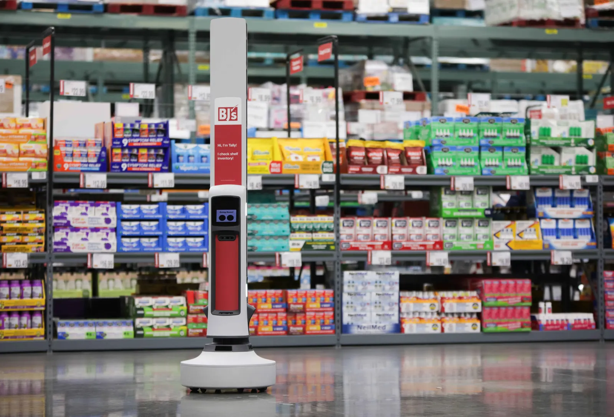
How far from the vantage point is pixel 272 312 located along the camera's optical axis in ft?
27.3

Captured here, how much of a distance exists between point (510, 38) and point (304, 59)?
3.14 m

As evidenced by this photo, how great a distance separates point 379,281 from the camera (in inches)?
333

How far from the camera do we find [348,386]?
18.8ft

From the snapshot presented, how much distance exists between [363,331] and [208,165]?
7.32 feet

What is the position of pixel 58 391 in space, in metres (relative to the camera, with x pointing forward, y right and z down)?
(5.53, -1.59, 1.18)

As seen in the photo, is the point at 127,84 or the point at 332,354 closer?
the point at 332,354

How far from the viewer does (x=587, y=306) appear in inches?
364

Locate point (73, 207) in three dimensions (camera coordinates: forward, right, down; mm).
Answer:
(8078, -2195, -7)

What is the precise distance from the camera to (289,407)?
15.9ft

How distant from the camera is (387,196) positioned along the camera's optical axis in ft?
32.3

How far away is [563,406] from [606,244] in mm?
4680

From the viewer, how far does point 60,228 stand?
8.07 meters

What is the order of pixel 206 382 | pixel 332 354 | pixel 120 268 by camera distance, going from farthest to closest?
pixel 120 268, pixel 332 354, pixel 206 382

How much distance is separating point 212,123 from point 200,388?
66.5 inches

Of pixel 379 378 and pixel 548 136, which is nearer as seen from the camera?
pixel 379 378

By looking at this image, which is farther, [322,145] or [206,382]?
[322,145]

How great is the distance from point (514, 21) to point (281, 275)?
5881 mm

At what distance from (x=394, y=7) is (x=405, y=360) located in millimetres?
6952

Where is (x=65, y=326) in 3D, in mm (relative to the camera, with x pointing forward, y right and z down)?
(8055, -2257, 1102)

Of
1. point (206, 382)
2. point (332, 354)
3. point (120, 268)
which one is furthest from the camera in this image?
point (120, 268)

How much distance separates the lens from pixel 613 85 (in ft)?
45.8

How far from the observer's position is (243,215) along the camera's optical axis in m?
5.55
